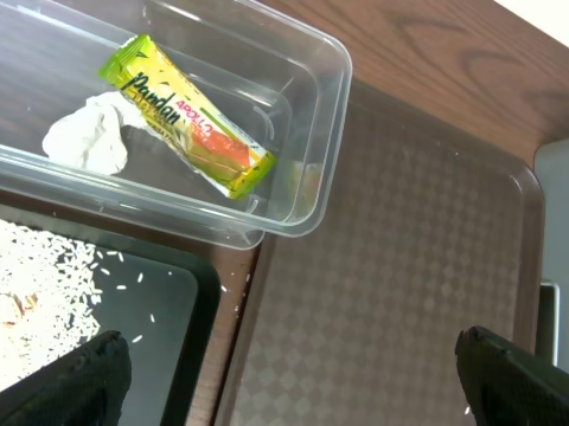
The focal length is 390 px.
### Report the point-to-point distance between the spot at x=234, y=282 and the spot at x=250, y=70. Answer in centimeters. No need to be exact.
It comes to 17 cm.

### From this vantage point, how far off is the spot at x=422, y=282, in centimeters? No need to be exact.
The camera is 37 cm from the spot at x=422, y=282.

### Along the viewing direction, how far away is the black tray seen at x=164, y=320, in centimeters? No need to be exact.
Roughly 28 cm.

### In terms of distance from the camera, does the spot at x=250, y=70 exceed the spot at x=375, y=135?
No

### Which one is closer up, the spot at x=259, y=205 or the spot at x=166, y=72?
Closer: the spot at x=166, y=72

### Estimate how far from the lens the wrapper seen at x=187, y=115 is. Answer in centimeters. No need to be exact.
About 29 cm.

